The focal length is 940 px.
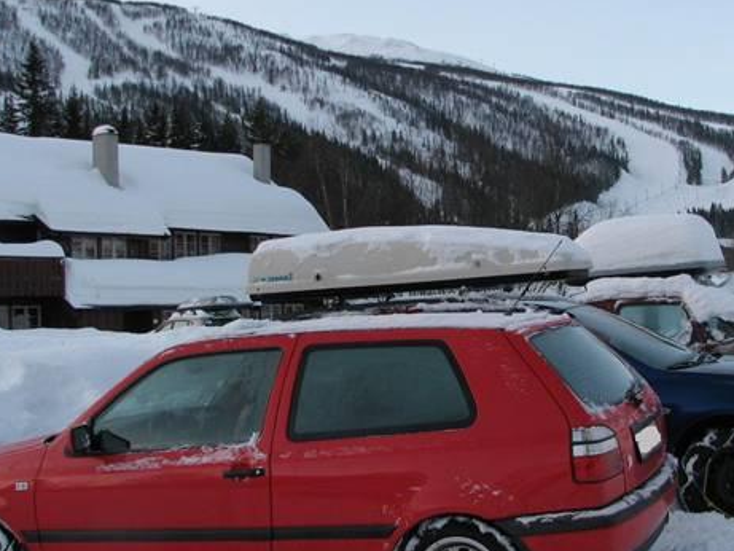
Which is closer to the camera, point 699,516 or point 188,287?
point 699,516

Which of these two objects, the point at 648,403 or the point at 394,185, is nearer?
the point at 648,403

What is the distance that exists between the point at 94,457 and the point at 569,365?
2504 mm

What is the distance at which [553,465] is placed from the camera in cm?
413

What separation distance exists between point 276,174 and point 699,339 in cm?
6452

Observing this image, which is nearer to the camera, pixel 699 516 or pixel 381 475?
pixel 381 475

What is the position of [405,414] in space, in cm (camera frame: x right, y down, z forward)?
(18, 66, 447)

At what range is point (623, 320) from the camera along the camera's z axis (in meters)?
7.29

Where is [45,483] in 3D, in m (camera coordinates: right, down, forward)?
(-1.68, 1.09, 5.10)

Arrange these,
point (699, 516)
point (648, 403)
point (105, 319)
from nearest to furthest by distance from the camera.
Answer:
point (648, 403)
point (699, 516)
point (105, 319)

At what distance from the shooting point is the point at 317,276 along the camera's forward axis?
271 inches

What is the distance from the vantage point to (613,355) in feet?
17.3

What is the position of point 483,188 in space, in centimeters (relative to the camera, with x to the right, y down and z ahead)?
(878, -655, 7033)

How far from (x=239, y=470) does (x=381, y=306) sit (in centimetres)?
145

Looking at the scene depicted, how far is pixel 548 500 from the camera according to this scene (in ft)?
13.5

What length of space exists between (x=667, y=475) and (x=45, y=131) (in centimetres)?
7755

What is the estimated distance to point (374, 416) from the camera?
4.53 m

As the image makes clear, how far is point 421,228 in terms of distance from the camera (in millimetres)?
7037

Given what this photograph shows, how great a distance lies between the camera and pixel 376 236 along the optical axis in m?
6.81

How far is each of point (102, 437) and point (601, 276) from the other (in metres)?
9.89

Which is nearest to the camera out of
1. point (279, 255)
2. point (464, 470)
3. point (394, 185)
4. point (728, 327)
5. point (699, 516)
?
point (464, 470)

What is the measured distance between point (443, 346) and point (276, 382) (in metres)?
0.88

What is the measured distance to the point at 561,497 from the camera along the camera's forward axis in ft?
13.5
